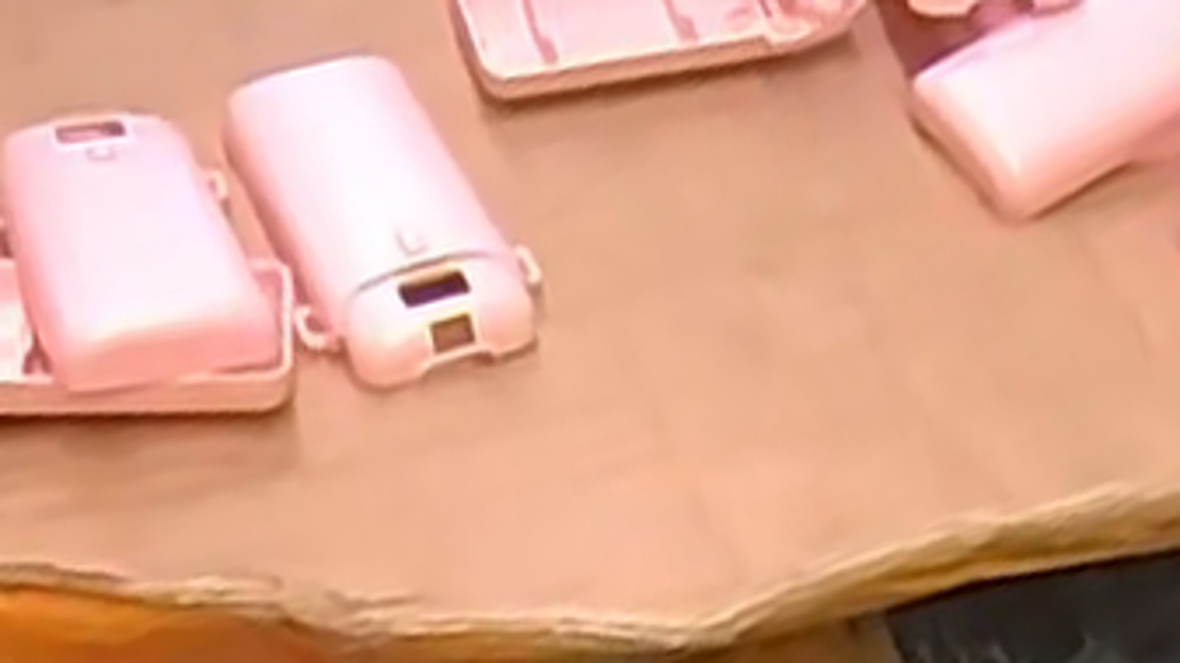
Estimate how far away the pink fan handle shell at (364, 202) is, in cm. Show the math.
Endpoints: (321, 61), (449, 365)
Physical size ≈ 7.2 cm
Size in pixels = √((449 - 321)² + (365 - 61)²) = 330 px
Focal length ≈ 2300 px
Depth = focal length · physical size / size in pixels = 2300 · 7.2 / 330 = 50.2 cm
